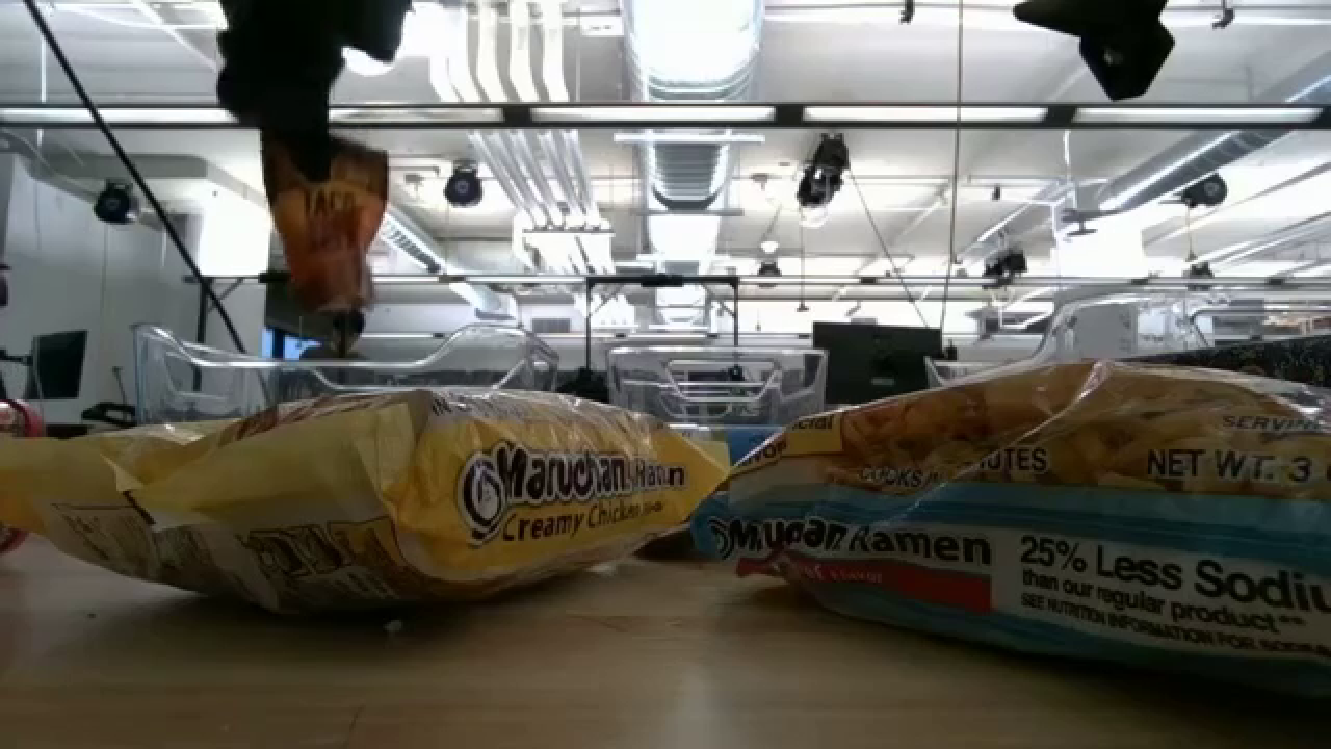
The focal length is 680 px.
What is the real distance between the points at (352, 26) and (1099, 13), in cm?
45.2
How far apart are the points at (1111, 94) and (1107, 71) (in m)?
0.018
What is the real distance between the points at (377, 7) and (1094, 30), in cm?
46.0
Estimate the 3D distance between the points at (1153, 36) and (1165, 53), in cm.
1.7
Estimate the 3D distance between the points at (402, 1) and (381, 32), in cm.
2.9
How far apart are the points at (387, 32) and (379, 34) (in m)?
0.009
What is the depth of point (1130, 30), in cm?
40.5
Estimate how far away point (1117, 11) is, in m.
0.410
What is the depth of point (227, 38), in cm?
44.0
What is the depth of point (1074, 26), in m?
0.409
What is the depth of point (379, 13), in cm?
46.4
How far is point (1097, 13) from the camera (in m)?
0.409
